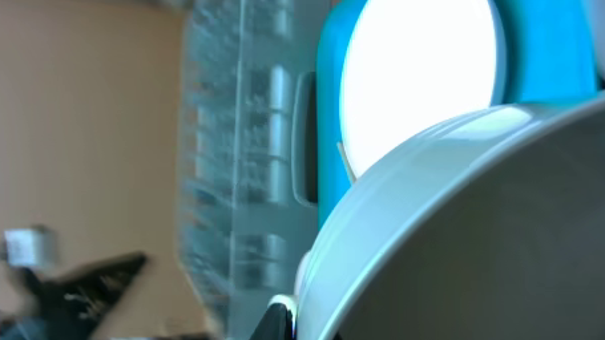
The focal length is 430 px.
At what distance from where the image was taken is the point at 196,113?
0.922m

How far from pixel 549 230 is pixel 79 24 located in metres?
0.987

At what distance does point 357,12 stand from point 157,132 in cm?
66.4

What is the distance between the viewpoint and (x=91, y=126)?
0.915m

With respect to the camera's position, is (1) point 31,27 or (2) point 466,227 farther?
(1) point 31,27

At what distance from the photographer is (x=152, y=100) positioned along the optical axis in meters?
0.965

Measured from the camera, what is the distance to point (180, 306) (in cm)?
100.6

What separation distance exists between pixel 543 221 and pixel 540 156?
0.064ft

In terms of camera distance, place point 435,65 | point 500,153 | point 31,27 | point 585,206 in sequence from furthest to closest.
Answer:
point 31,27, point 435,65, point 585,206, point 500,153

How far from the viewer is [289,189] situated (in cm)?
49.1

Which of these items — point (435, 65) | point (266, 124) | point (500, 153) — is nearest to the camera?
point (500, 153)

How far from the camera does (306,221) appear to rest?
49.7 centimetres

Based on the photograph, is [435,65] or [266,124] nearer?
[435,65]

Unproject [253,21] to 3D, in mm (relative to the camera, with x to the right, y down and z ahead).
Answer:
(-54, -162, 471)

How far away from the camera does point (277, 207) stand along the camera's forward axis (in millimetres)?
486

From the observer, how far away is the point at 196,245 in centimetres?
88.6

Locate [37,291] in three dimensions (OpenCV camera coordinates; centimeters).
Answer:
(-23.9, 11.0, 38.2)

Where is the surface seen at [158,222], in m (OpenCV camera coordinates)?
(-0.330, 0.121, 0.985)

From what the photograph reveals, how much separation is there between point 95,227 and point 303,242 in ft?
2.058

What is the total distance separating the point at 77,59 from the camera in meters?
0.891

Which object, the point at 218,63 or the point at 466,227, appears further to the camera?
the point at 218,63

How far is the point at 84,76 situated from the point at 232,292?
26.09 inches
